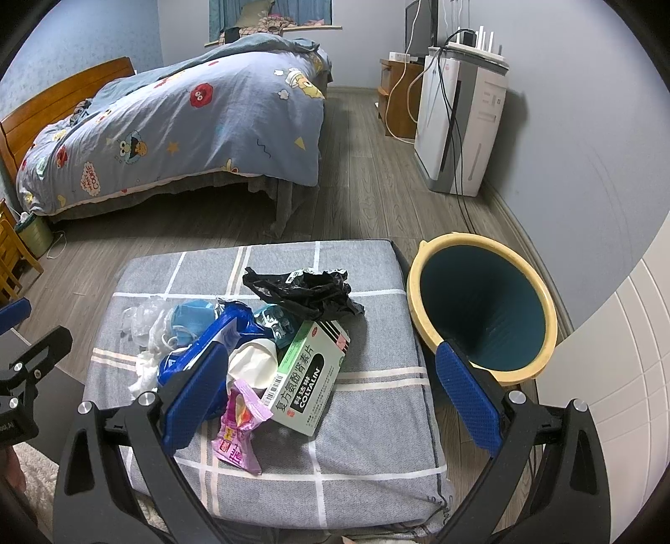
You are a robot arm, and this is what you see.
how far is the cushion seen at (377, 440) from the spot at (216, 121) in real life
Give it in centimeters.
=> Around 77.6cm, point to point.
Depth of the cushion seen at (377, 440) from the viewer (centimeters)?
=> 23.2cm.
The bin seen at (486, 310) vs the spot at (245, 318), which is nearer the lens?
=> The spot at (245, 318) is closest.
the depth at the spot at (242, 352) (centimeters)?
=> Its depth is about 23.2cm.
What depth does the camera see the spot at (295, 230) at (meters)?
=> It's roughly 0.807m from the lens.
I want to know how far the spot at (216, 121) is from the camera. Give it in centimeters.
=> About 56.4cm from the camera.
